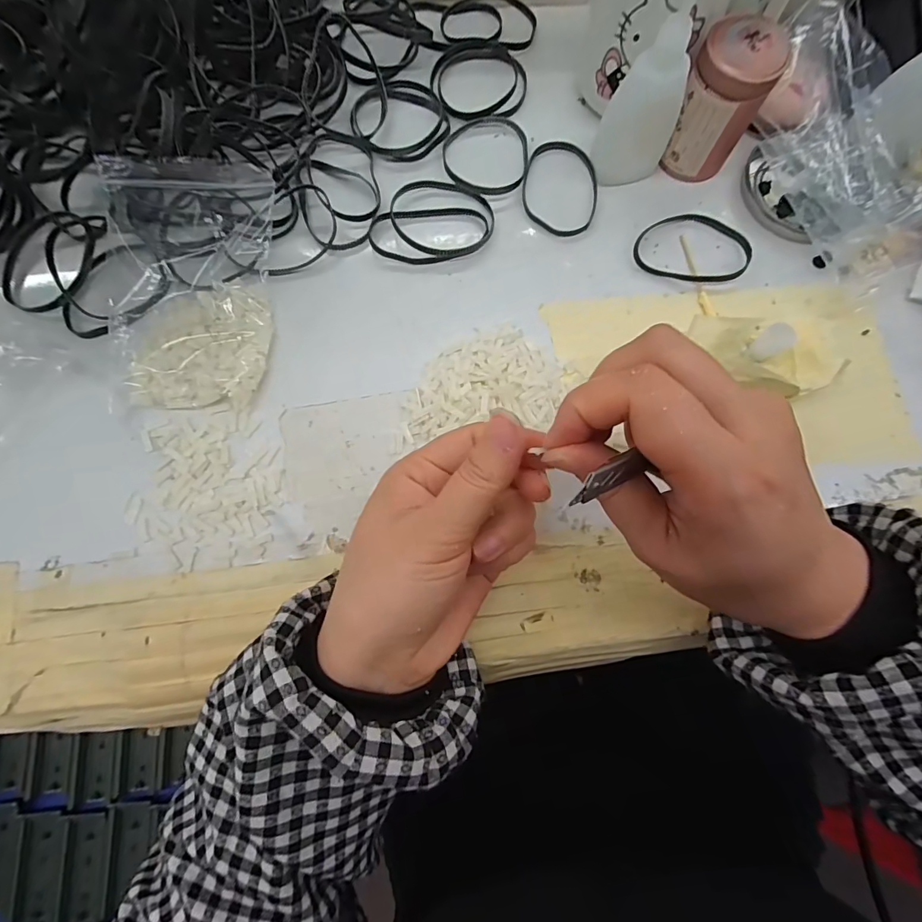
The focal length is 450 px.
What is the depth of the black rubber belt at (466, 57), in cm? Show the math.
Edge pixels: (429, 82), (527, 82)
True span ≈ 6.6 cm
Span in pixels = 527 - 429 = 98 px
Depth = focal length · true span / span in pixels = 450 · 6.6 / 98 = 30.3 cm
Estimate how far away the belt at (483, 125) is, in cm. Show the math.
Edge pixels: (442, 156), (529, 156)
True span ≈ 5.6 cm
Span in pixels = 529 - 442 = 87 px
Depth = focal length · true span / span in pixels = 450 · 5.6 / 87 = 29.0 cm
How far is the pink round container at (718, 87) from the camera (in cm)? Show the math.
Edge pixels: (765, 17), (682, 181)
True span ≈ 10.8 cm
Span in pixels = √((765 - 682)² + (181 - 17)²) = 184 px
Depth = focal length · true span / span in pixels = 450 · 10.8 / 184 = 26.4 cm
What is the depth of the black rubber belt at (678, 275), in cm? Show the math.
Edge pixels: (635, 238), (751, 261)
True span ≈ 7.3 cm
Span in pixels = √((751 - 635)² + (261 - 238)²) = 118 px
Depth = focal length · true span / span in pixels = 450 · 7.3 / 118 = 27.8 cm
